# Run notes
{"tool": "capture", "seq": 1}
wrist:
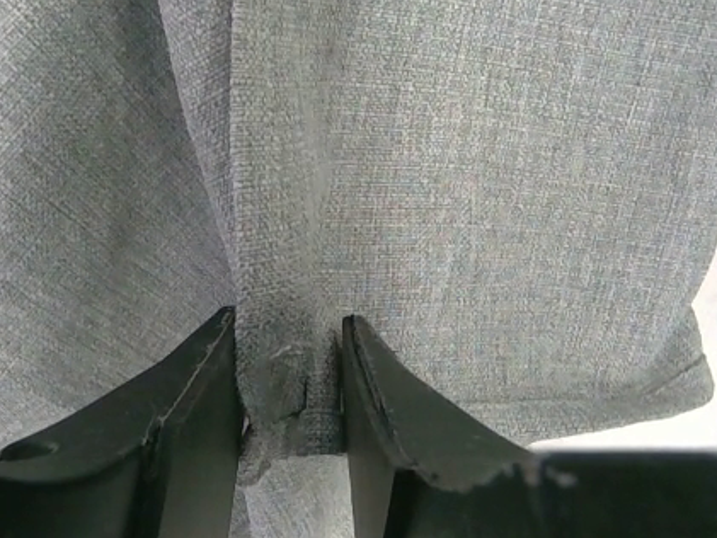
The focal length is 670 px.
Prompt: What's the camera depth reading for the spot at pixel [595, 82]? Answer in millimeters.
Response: about 177 mm

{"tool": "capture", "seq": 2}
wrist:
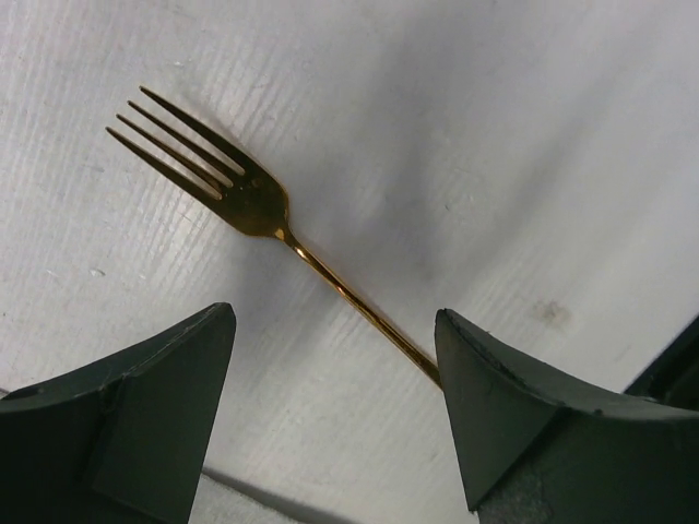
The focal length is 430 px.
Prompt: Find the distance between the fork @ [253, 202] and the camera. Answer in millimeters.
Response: about 152 mm

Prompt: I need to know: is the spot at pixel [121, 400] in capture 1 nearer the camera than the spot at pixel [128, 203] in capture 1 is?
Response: yes

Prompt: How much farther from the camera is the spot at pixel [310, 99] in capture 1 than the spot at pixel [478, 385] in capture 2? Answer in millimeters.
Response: 50 mm

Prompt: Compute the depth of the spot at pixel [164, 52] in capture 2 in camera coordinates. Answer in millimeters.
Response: about 133 mm

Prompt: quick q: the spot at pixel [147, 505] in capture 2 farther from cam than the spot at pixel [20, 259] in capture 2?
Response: no

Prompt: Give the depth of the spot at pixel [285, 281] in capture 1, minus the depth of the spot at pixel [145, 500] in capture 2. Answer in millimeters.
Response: 50 mm

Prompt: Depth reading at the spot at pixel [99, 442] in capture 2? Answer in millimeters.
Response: about 71 mm

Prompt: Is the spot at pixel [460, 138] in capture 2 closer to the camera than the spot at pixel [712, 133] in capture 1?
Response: yes

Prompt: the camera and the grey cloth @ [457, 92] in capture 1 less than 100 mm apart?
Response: no

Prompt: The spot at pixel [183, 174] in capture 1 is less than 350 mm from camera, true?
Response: yes

